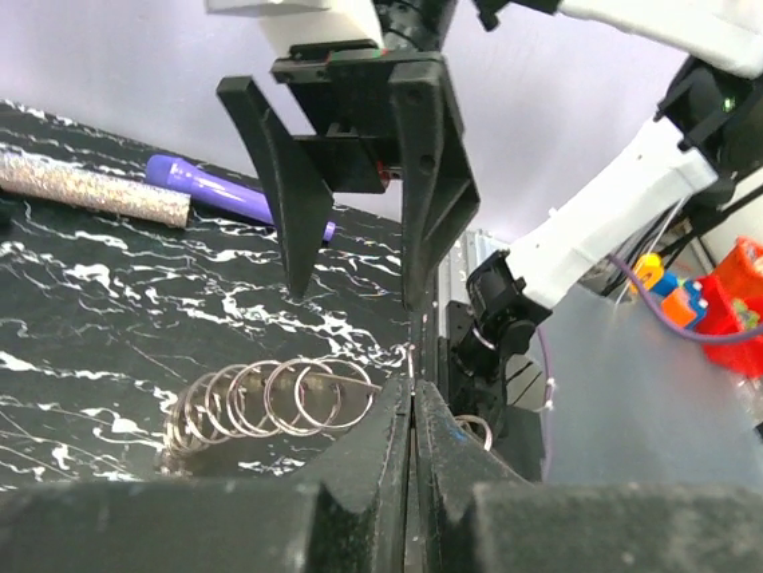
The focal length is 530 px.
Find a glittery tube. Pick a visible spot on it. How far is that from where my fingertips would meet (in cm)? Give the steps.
Where the fingertips would meet: pixel (411, 389), depth ≈ 14.9 cm
Glittery tube: pixel (31, 177), depth ≈ 55.0 cm
Forward = object depth − fingertip depth = 55.0 − 14.9 = 40.1 cm
Right of the fingertips ≈ -41.0 cm
Down from the fingertips ≈ -17.6 cm
Distance = √(forward² + right² + down²) = √(40.1² + (-41.0)² + (-17.6)²) = 60.0 cm
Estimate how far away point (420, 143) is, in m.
0.251
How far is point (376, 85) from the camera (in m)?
0.253
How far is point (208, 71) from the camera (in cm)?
66.9
